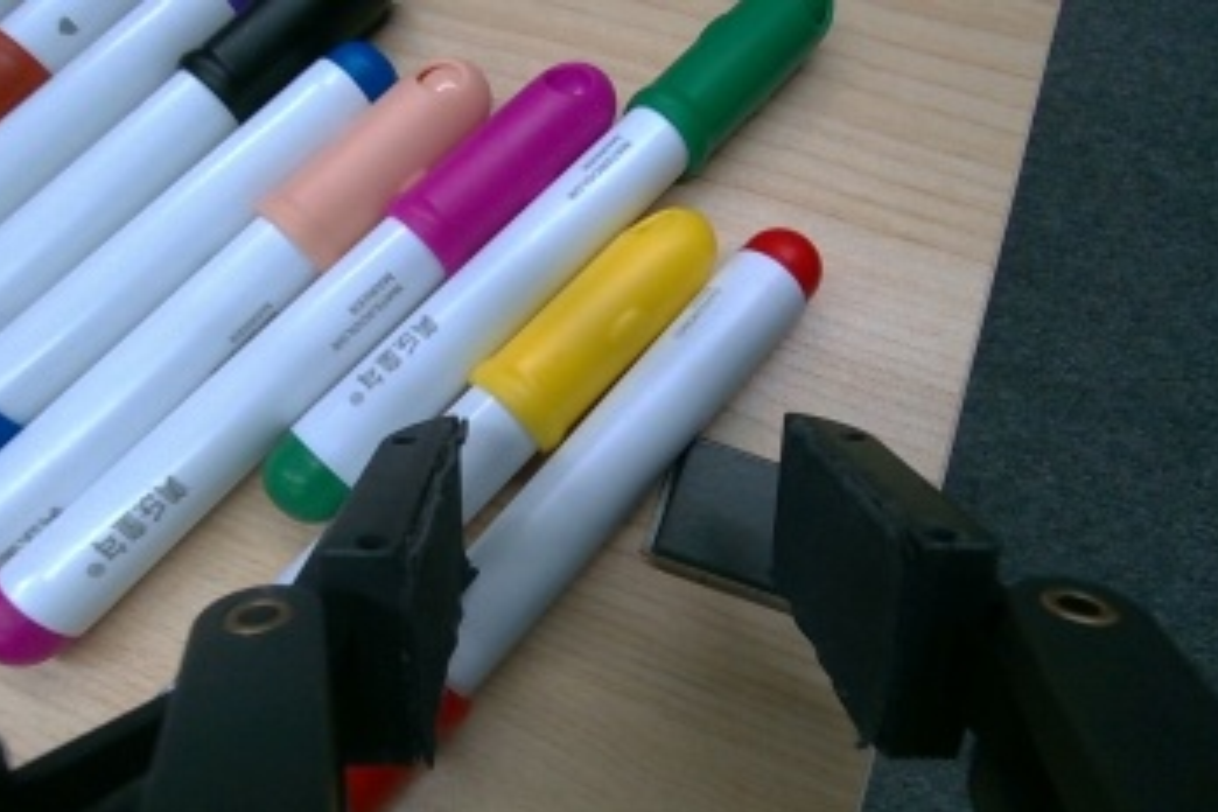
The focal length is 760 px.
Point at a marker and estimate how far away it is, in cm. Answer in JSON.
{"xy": [687, 113], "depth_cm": 13.4}
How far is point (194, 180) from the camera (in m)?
0.132
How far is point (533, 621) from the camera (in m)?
0.118
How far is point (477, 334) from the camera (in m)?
0.125
